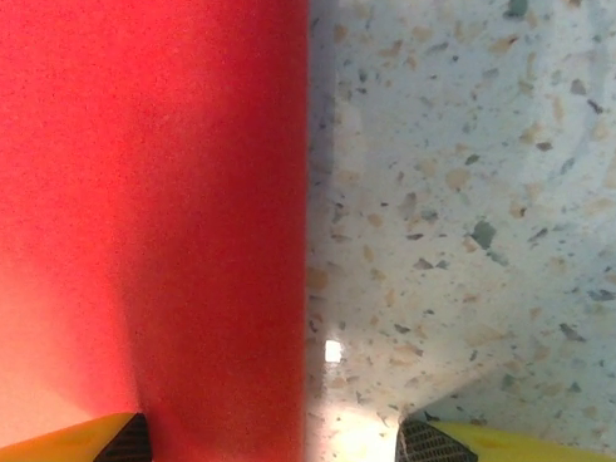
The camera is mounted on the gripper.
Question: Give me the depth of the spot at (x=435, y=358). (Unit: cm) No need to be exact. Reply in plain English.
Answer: Seen from the camera, the spot at (x=435, y=358) lies at a depth of 8cm.

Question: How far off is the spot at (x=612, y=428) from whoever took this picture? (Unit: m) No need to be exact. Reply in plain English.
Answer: The z-distance from the camera to the spot at (x=612, y=428) is 0.08m.

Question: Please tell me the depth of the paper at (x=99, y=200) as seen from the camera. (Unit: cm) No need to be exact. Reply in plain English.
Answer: The paper at (x=99, y=200) is at a depth of 8cm.

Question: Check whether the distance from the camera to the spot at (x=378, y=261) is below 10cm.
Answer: Yes.

